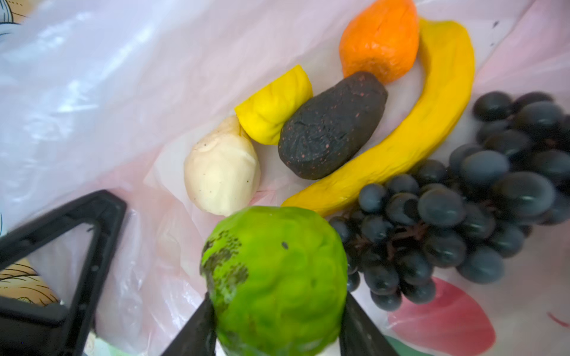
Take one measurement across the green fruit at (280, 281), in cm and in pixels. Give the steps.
True span ~ 5.5 cm
Endpoints: (206, 281), (346, 281)
Span in the image = 346 - 206 = 140 px
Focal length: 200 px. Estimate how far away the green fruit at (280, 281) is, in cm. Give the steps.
Depth = focal length * true span / span in the image = 200 * 5.5 / 140 = 7.9 cm
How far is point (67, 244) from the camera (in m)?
0.092
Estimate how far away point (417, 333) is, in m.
0.141
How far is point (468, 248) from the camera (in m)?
0.095
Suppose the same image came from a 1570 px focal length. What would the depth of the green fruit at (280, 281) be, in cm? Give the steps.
Depth = focal length * true span / span in the image = 1570 * 5.5 / 140 = 61.7 cm
